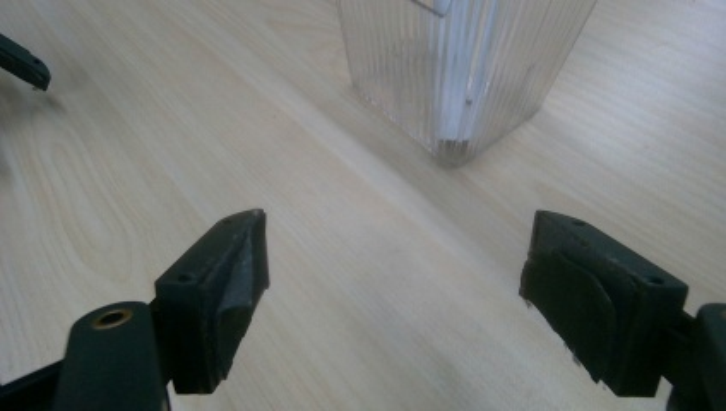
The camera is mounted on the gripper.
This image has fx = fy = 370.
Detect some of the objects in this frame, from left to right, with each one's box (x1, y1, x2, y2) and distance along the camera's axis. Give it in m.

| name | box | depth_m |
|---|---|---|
| black plastic object | [53, 303, 168, 411] | 0.066 |
| black plastic object | [154, 211, 269, 394] | 0.081 |
| clear plastic container | [339, 0, 596, 164] | 0.158 |
| black plastic object | [519, 211, 726, 411] | 0.084 |

